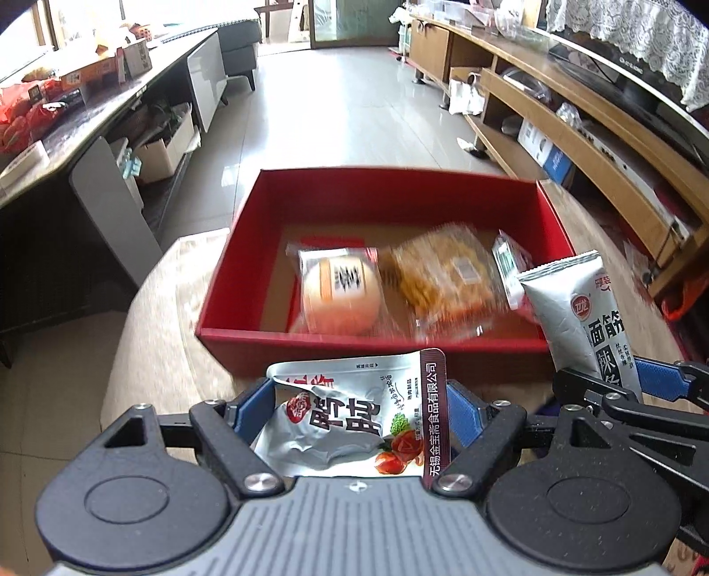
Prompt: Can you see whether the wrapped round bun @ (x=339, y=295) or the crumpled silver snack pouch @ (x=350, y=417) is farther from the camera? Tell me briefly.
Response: Farther: the wrapped round bun

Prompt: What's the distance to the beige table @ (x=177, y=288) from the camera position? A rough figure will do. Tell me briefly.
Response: Roughly 11 inches.

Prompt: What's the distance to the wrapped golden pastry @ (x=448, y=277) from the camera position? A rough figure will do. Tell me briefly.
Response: Maybe 10 inches.

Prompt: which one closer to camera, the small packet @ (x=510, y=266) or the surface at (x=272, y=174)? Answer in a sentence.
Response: The small packet @ (x=510, y=266) is in front.

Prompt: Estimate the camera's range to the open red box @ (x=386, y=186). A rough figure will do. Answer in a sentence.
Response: That's 11 inches.

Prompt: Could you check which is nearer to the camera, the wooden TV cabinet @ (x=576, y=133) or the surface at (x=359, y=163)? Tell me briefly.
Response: The wooden TV cabinet @ (x=576, y=133), by the look of it.

